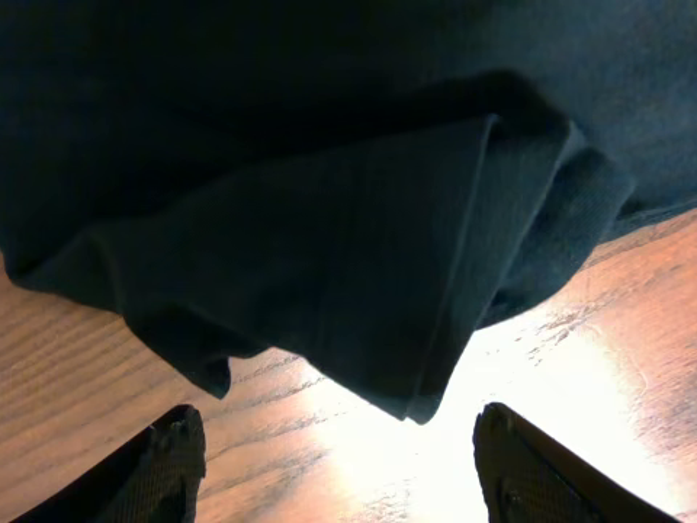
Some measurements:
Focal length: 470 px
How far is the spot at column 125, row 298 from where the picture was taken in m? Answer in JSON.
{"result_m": 0.094}

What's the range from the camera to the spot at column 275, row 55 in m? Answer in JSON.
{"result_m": 0.103}

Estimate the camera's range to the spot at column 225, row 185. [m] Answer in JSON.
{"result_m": 0.096}

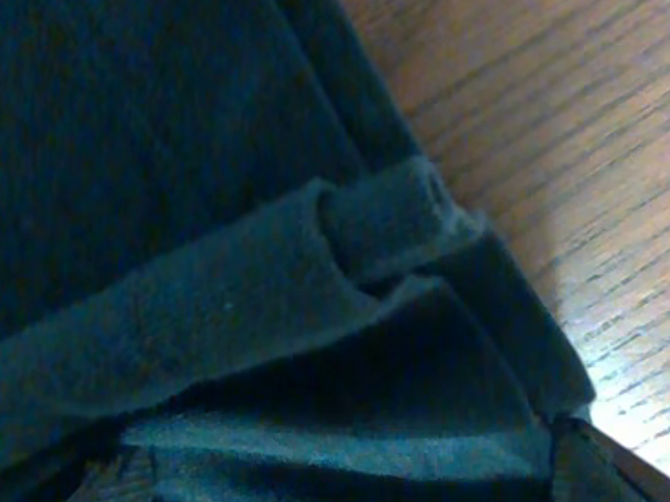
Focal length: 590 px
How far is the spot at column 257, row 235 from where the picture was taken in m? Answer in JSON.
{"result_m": 0.076}

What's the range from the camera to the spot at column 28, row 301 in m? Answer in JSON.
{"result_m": 0.086}

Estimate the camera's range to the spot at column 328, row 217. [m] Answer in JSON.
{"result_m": 0.075}

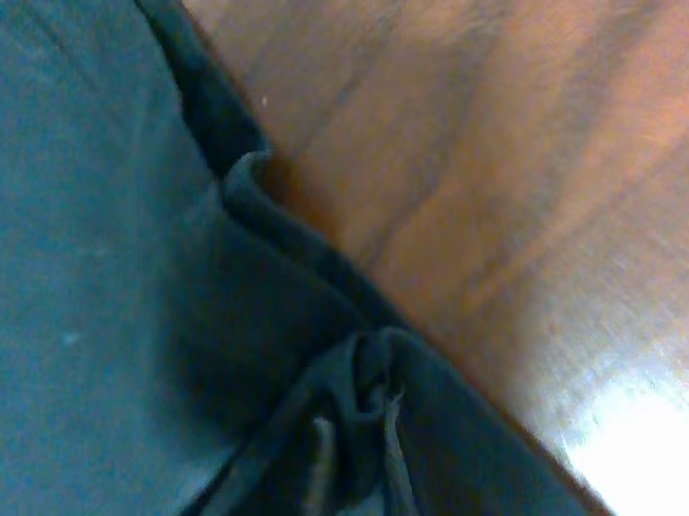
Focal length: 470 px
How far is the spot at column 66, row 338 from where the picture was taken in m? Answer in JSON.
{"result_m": 0.117}

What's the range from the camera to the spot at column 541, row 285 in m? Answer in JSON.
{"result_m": 0.090}

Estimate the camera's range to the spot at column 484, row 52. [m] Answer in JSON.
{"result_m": 0.088}

